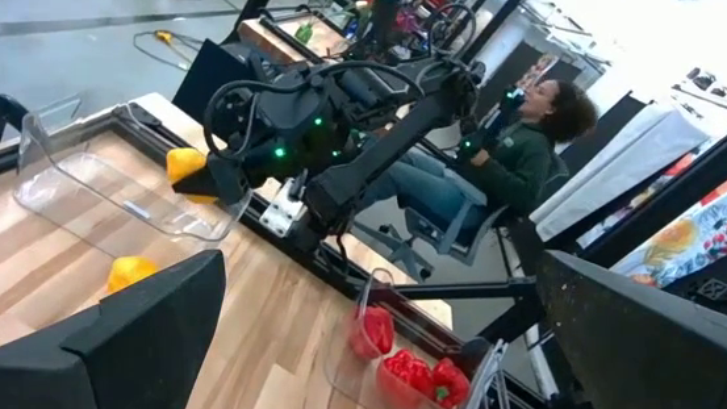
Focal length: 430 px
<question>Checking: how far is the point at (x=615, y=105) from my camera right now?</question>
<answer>4026 mm</answer>
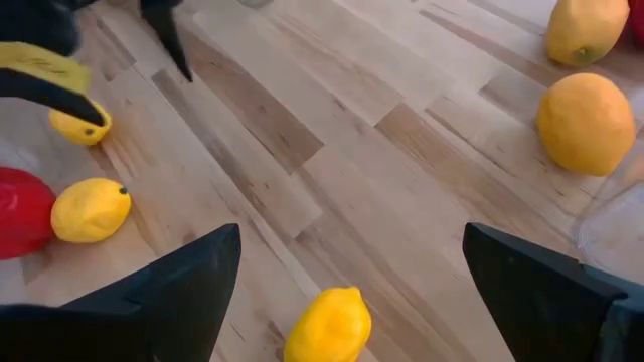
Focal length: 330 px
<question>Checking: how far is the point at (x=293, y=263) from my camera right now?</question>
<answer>273 mm</answer>
